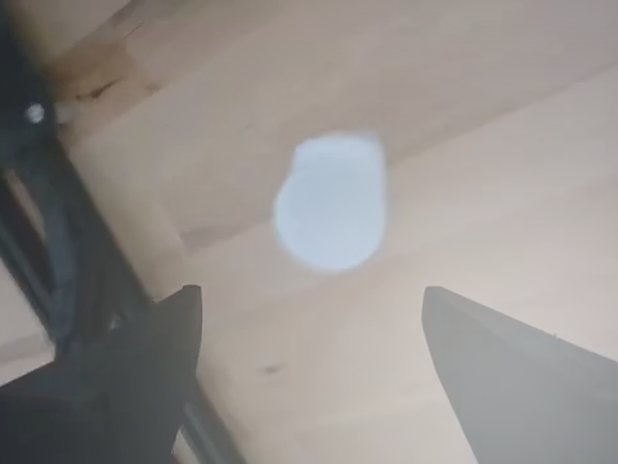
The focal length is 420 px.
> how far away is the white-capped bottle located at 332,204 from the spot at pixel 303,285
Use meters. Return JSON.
{"answer_m": 0.113}
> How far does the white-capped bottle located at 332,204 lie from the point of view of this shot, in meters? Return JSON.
{"answer_m": 0.150}
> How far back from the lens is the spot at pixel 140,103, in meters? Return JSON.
{"answer_m": 0.234}
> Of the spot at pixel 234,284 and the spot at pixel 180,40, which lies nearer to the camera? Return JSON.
{"answer": "spot at pixel 180,40"}
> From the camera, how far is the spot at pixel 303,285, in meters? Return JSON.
{"answer_m": 0.255}
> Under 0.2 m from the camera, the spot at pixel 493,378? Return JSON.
{"answer": true}
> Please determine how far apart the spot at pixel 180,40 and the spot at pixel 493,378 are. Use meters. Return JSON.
{"answer_m": 0.218}
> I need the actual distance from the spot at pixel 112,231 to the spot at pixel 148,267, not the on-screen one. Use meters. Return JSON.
{"answer_m": 0.033}
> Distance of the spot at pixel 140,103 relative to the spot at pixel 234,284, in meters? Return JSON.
{"answer_m": 0.121}
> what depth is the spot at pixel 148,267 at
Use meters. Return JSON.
{"answer_m": 0.267}
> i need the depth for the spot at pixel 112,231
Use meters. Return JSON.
{"answer_m": 0.262}
